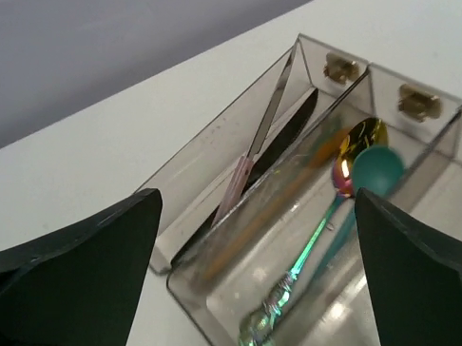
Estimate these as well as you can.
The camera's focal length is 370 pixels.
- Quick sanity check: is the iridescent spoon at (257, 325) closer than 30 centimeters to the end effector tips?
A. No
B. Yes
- B
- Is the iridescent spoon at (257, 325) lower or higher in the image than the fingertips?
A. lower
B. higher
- A
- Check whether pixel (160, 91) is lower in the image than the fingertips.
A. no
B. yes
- A
